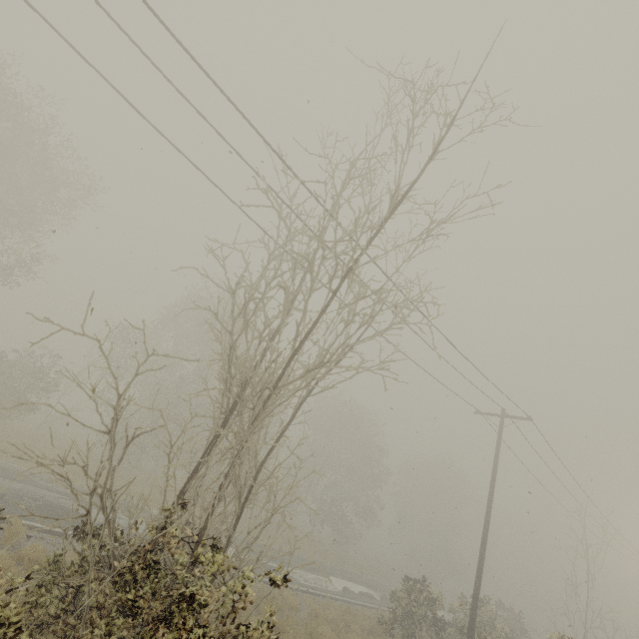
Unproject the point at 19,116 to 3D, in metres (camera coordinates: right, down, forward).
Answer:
(-17.14, -11.61, 18.25)

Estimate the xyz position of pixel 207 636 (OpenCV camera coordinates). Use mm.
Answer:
(-1292, 3645, 3674)

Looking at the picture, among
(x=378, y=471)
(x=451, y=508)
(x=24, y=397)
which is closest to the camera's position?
(x=24, y=397)

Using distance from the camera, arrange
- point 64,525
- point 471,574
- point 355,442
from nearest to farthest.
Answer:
point 64,525
point 355,442
point 471,574

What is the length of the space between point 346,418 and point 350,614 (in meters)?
24.7

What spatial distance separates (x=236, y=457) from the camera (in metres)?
7.00

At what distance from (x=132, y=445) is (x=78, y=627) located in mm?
22087

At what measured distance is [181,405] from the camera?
91.4 ft

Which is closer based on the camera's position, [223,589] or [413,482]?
[223,589]

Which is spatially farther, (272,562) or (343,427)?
(343,427)

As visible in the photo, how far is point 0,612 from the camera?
13.5 ft

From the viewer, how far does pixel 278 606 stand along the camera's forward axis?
13.2 m

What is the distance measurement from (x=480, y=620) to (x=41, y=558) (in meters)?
22.1

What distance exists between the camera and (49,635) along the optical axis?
21.8 feet

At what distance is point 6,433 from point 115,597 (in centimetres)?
2323

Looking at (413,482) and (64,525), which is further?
(413,482)

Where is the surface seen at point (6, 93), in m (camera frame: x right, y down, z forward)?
(-17.25, -12.46, 17.61)
